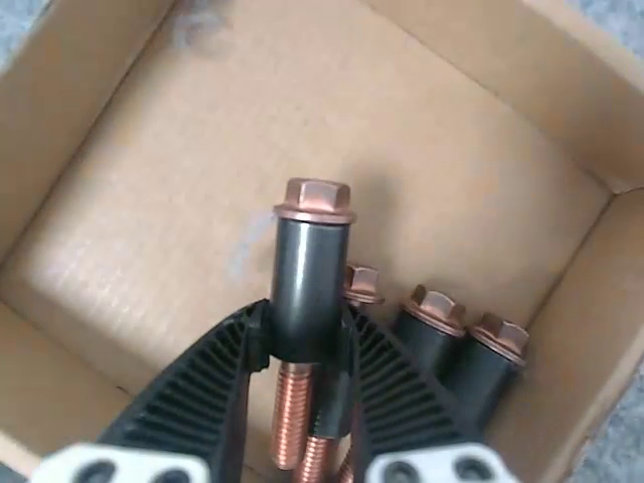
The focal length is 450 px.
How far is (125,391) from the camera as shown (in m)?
0.134

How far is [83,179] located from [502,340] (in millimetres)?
128

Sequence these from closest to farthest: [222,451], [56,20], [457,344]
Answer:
[222,451] < [56,20] < [457,344]

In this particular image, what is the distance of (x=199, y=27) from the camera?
0.136 m

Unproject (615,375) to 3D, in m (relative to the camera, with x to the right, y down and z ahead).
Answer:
(0.067, 0.032, 0.108)

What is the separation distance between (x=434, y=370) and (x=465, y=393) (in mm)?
10

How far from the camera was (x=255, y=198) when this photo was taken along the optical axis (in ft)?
0.453

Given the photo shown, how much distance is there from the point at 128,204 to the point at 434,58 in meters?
0.103

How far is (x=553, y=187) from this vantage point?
143mm

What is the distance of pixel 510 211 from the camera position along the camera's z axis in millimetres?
143

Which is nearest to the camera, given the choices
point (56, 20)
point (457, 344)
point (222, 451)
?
point (222, 451)

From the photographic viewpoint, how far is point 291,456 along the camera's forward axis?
4.51 inches

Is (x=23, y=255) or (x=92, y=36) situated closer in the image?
(x=92, y=36)

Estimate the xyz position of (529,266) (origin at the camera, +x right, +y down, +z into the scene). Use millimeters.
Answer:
(62, 8, 143)

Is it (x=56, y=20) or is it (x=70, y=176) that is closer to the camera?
(x=56, y=20)

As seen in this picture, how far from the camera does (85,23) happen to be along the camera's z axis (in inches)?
4.24

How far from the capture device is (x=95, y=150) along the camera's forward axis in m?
0.134

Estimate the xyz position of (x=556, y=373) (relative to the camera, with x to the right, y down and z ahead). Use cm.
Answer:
(6.1, 3.5, 12.3)

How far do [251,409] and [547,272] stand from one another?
101mm

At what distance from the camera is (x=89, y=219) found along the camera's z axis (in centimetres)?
13.5

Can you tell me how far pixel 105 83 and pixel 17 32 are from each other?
0.132 feet

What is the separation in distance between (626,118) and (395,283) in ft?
0.247
